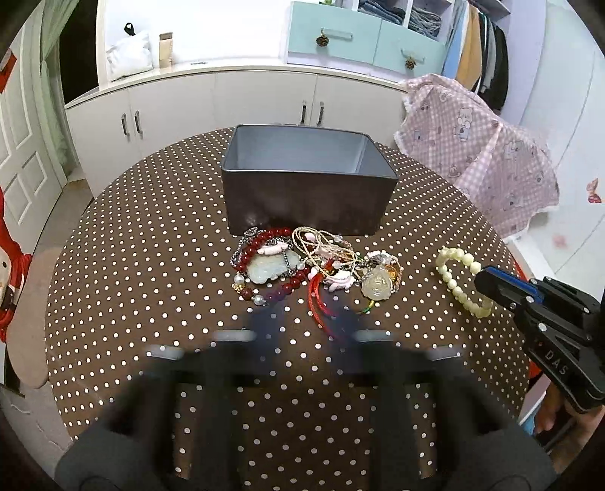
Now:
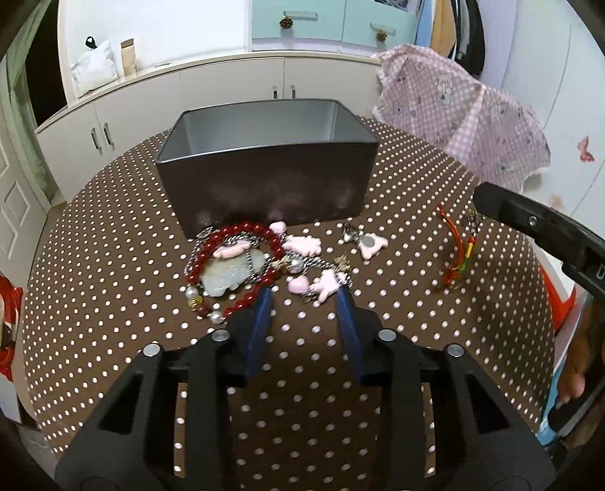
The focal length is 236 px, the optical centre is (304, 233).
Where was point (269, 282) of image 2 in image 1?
[301, 277]
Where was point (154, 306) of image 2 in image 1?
[200, 286]
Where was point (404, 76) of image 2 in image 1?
[428, 106]
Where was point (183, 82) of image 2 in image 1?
[218, 84]
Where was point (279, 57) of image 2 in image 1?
[312, 73]
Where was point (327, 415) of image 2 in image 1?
[335, 384]
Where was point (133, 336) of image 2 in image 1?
[178, 309]
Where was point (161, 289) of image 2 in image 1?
[207, 273]
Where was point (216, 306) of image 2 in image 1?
[255, 291]
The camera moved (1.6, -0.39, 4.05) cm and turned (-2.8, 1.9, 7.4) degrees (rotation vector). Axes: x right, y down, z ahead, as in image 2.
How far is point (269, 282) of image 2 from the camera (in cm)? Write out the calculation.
In image 1: (301, 277)
Lens distortion: small
Without the rotation = (301, 277) rotated by (2.8, -1.9, -7.4) degrees = (298, 266)
Parallax in x = 298 - 269 = 29 px
Pixels from centre = 298 - 304 = -6 px
Depth = (focal length * move right - pixels from centre * move ahead) / parallax = (236 * 1.6 - (-6) * 4.05) / 29 = (377.6 - (-24.3)) / 29 = 401.9 / 29 = 13.9 cm
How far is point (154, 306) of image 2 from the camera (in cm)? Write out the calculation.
In image 1: (200, 286)
Lens distortion: too large to triangulate
Estimated depth: about 12.2 cm
